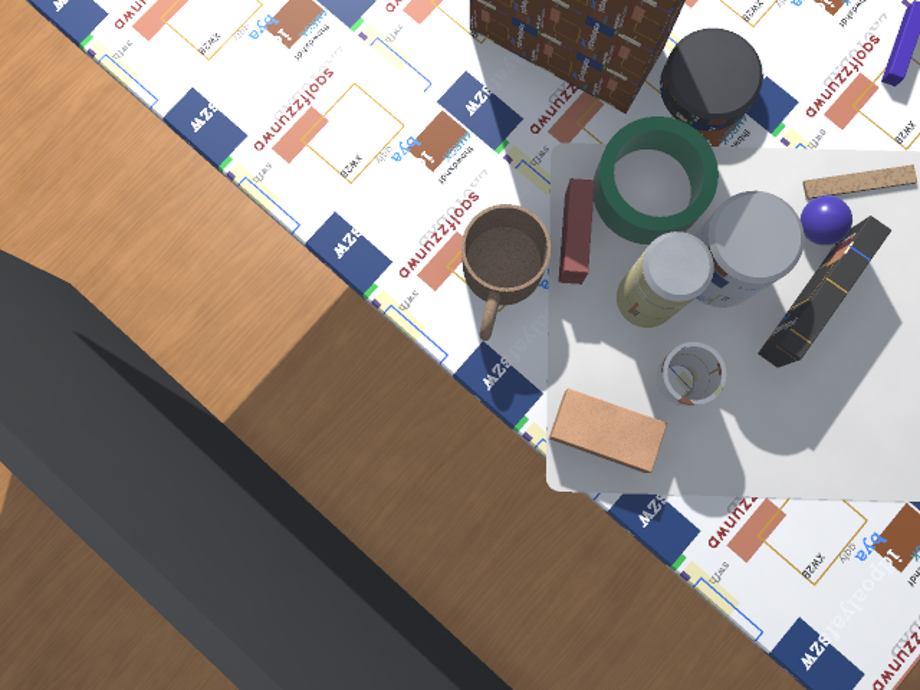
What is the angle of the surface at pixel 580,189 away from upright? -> about 90 degrees
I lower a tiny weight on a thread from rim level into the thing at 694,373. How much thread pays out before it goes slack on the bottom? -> about 6.2 cm
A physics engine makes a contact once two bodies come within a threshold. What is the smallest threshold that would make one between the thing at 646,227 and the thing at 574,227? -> about 0.4 cm
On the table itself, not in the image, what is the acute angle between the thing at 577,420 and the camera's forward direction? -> about 67 degrees
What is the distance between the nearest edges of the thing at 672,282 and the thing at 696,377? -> about 2.5 cm
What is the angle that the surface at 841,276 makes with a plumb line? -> about 89 degrees
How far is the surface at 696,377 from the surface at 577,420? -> about 11.6 cm
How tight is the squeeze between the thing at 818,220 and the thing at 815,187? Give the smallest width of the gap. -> about 1.0 cm
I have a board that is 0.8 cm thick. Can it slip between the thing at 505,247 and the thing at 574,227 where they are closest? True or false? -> true
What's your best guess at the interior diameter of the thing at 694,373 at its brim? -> about 4.3 cm
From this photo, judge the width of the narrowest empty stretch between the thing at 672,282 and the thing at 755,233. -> about 0.9 cm
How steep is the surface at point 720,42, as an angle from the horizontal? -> about 0 degrees
